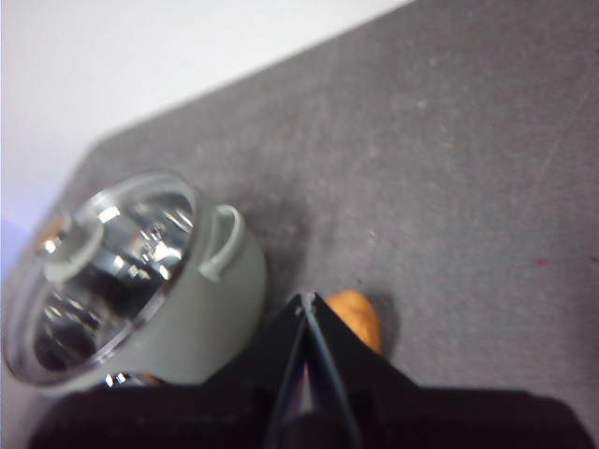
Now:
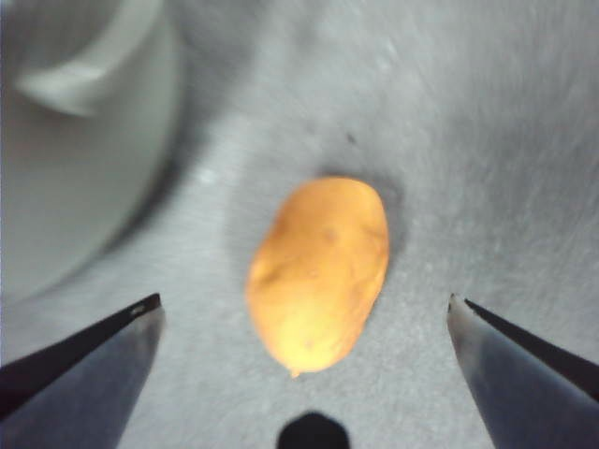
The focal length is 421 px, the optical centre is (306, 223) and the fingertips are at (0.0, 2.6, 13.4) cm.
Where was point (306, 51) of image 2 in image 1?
[330, 247]
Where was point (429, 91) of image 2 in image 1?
[396, 246]
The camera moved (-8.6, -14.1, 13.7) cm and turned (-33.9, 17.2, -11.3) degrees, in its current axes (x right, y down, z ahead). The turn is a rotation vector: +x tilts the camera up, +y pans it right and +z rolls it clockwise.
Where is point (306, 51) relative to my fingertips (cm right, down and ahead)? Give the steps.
In image 1: (330, 247)
Lens distortion: small
Corrected for the turn = (330, 247) rotated by (33.9, -17.2, 11.3) degrees = (214, -40)
Disparity in x = 214 − 306 = -92 px
Pixels from centre = 214 − 306 = -92 px
Depth = (focal length × move right − pixels from centre × move ahead) ÷ disparity = (421 × (-8.6) − (-92) × 13.7) ÷ (-92) = (-3620.6 − (-1260.4)) ÷ (-92) = -2360.2 ÷ (-92) = 25.7 cm
Right of the camera = (x − centre x) × depth ÷ focal length = (306 − 306) × 25.7 ÷ 421 = 0.0 cm
Down from the camera = (y − centre y) × depth ÷ focal length = (51 − 223) × 25.7 ÷ 421 = -10.5 cm
From the fingertips = (right, down, depth) − fingertips = (0.0, -10.5, 25.7) − (0.0, 2.6, 13.4) = (0.0, -13.1, 12.3) cm
Between the fingers? no
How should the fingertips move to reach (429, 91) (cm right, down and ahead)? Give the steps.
In image 1: (396, 246)
Lens distortion: small
Corrected for the turn = (396, 246) rotated by (33.9, -17.2, 11.3) degrees = (289, -18)
Disparity in x = 289 − 429 = -140 px
Pixels from centre = 289 − 306 = -17 px
Depth = (focal length × move right − pixels from centre × move ahead) ÷ disparity = (421 × (-8.6) − (-17) × 13.7) ÷ (-140) = (-3620.6 − (-232.9)) ÷ (-140) = -3387.7 ÷ (-140) = 24.2 cm
Right of the camera = (x − centre x) × depth ÷ focal length = (429 − 306) × 24.2 ÷ 421 = 7.1 cm
Down from the camera = (y − centre y) × depth ÷ focal length = (91 − 223) × 24.2 ÷ 421 = -7.6 cm
From the fingertips = (right, down, depth) − fingertips = (7.1, -7.6, 24.2) − (0.0, 2.6, 13.4) = (7.1, -10.2, 10.8) cm
Between the fingers? no
